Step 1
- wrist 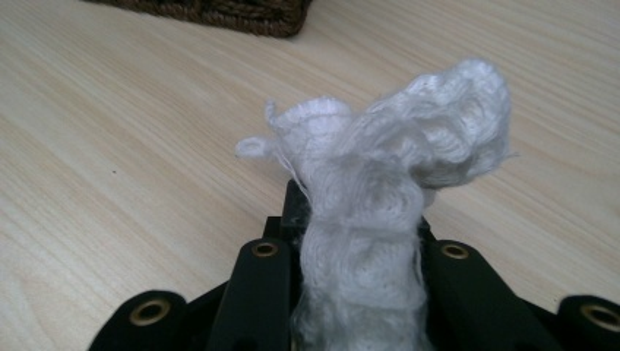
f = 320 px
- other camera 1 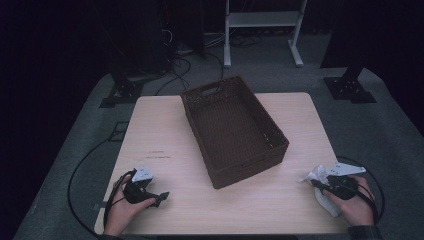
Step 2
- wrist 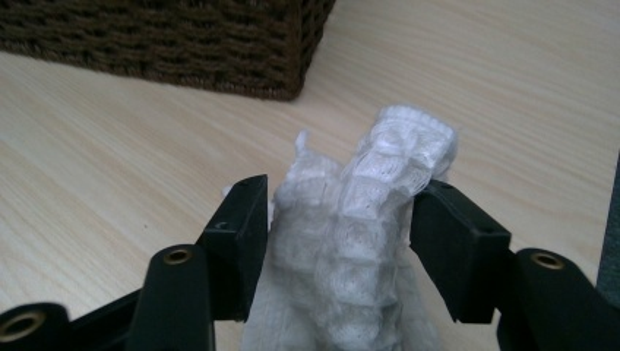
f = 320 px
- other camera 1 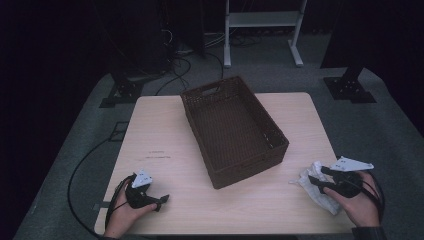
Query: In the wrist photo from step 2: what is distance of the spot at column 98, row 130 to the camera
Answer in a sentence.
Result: I'd say 19.4 cm.
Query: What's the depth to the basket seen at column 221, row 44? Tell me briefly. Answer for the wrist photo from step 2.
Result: About 18.4 cm from the camera.
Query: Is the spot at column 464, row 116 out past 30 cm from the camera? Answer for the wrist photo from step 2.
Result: no
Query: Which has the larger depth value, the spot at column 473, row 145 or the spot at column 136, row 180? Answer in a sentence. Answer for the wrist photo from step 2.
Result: The spot at column 473, row 145, it's more distant.
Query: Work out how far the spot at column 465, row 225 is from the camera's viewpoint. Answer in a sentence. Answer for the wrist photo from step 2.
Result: The depth is 6.9 cm.
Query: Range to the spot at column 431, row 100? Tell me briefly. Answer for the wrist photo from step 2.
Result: 22.8 cm or so.
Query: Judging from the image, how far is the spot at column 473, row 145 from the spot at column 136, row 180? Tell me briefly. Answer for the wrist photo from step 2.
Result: Somewhere around 20.9 cm.
